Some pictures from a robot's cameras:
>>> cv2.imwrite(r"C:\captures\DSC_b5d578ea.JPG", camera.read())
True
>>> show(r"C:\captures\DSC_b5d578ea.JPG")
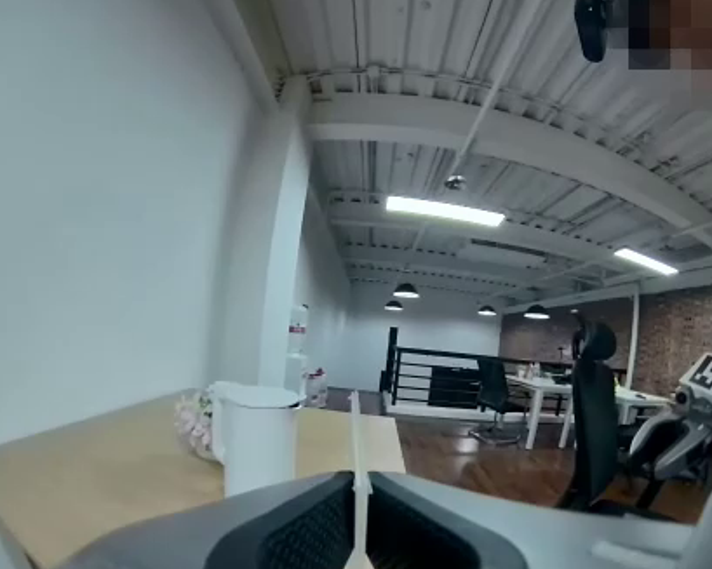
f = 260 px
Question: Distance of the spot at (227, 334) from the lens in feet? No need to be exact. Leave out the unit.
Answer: 4

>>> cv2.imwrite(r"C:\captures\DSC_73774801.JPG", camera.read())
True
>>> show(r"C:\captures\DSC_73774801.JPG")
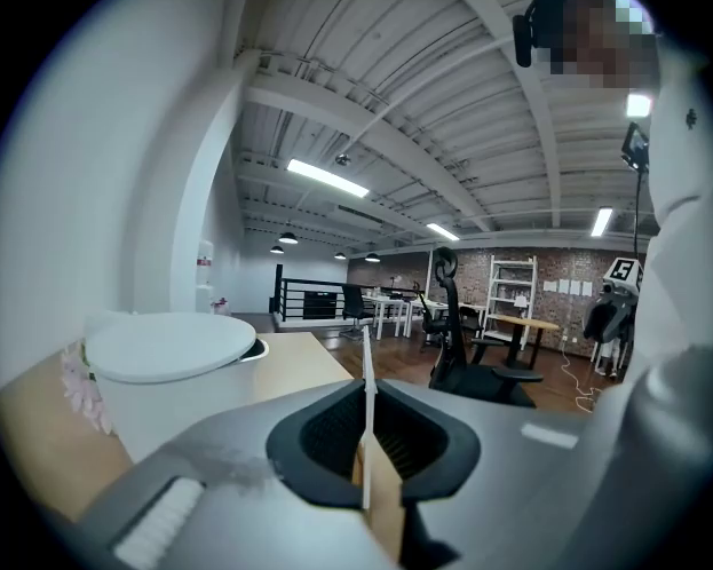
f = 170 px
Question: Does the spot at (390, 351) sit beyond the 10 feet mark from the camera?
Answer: no

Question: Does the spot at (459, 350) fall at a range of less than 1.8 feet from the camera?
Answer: no

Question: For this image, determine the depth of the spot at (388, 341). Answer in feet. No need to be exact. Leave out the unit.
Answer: 9

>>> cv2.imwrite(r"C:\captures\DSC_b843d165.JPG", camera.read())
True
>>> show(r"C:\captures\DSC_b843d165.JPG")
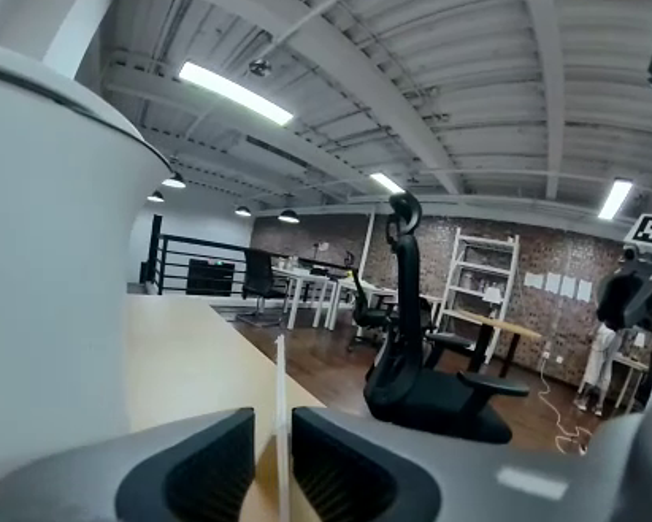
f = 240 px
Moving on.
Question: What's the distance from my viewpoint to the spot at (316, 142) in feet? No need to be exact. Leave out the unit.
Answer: 12

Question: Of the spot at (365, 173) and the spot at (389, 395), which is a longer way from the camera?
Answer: spot at (365, 173)

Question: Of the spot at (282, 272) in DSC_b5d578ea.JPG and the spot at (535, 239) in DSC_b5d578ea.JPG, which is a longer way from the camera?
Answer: spot at (535, 239) in DSC_b5d578ea.JPG

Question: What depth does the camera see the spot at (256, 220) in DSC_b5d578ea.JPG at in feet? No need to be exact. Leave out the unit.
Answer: 5

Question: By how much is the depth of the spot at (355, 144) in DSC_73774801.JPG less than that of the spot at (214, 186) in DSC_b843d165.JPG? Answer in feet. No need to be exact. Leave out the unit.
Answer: 7

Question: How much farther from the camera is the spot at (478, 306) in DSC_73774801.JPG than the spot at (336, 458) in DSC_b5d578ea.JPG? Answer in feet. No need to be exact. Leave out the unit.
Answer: 9

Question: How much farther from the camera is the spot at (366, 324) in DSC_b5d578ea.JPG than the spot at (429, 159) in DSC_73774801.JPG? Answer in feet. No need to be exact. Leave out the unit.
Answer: 9

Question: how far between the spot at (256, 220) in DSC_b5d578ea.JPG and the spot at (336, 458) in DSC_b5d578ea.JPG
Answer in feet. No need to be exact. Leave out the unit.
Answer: 4

